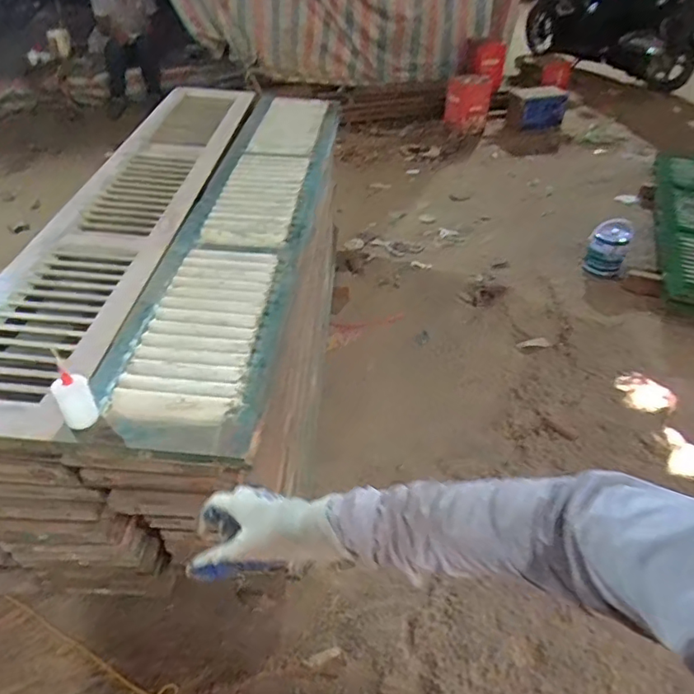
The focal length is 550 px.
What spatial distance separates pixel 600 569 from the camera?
1.118 ft

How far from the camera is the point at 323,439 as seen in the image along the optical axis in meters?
1.775

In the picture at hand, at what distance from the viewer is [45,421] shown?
0.941m

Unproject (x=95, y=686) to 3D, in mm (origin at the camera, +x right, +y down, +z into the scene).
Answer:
(-612, 827, 1338)

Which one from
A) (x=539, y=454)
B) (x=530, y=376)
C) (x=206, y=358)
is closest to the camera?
(x=206, y=358)

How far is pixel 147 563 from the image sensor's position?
52.08 inches

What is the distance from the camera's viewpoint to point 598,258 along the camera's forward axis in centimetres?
249.6

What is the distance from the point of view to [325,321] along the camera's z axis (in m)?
2.312

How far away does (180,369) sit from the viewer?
1.053m

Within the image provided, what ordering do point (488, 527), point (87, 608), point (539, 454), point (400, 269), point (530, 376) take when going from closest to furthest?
point (488, 527)
point (87, 608)
point (539, 454)
point (530, 376)
point (400, 269)

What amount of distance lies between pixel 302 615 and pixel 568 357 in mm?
1409

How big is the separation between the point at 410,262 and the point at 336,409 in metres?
1.194

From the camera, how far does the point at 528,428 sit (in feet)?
6.336

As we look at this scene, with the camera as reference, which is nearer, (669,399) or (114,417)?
(114,417)

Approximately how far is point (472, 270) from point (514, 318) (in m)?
0.425

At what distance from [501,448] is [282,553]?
5.000 feet

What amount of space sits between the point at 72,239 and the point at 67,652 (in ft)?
3.487

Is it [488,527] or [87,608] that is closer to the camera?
[488,527]

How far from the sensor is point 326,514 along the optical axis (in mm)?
475

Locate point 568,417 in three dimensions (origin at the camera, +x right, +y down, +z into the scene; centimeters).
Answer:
(78.2, 24.9, 194.3)

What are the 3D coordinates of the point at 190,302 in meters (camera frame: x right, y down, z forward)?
(-0.347, -0.098, 1.223)

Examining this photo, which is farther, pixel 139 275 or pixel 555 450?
pixel 555 450

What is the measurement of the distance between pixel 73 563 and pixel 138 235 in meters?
0.828
